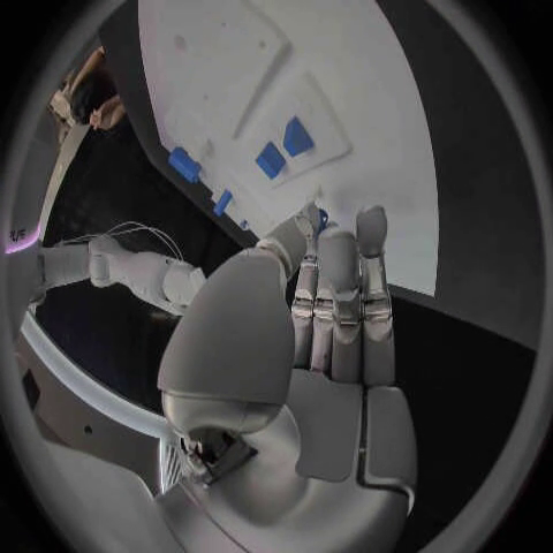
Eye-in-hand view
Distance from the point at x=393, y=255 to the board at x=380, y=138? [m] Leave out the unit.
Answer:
0.108
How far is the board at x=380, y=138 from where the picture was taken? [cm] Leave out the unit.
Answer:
6.9
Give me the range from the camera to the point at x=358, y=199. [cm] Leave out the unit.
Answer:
12.1
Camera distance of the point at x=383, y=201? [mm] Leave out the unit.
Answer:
104
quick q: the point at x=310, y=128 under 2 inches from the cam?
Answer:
Nope
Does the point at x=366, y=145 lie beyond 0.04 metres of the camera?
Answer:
Yep
